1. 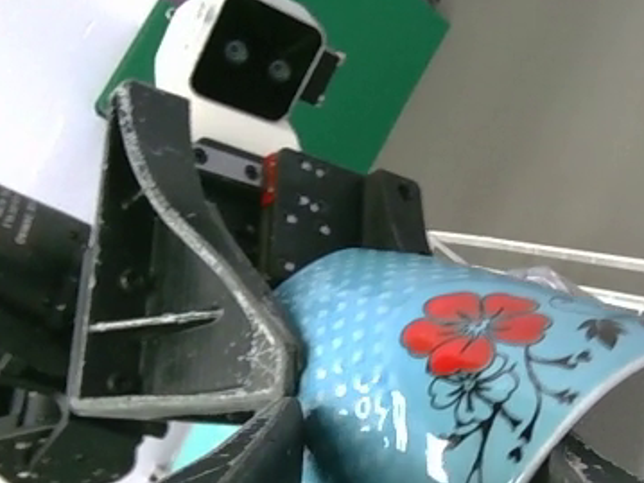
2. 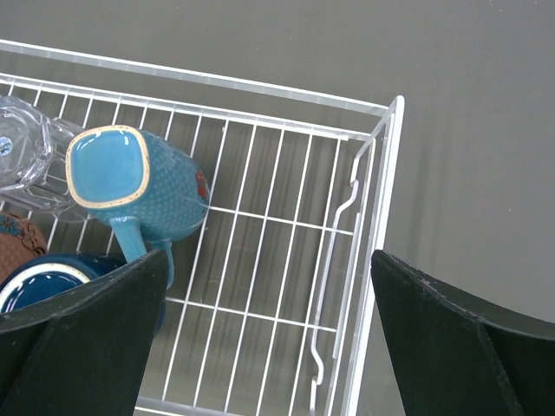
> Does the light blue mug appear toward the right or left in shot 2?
left
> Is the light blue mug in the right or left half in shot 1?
right
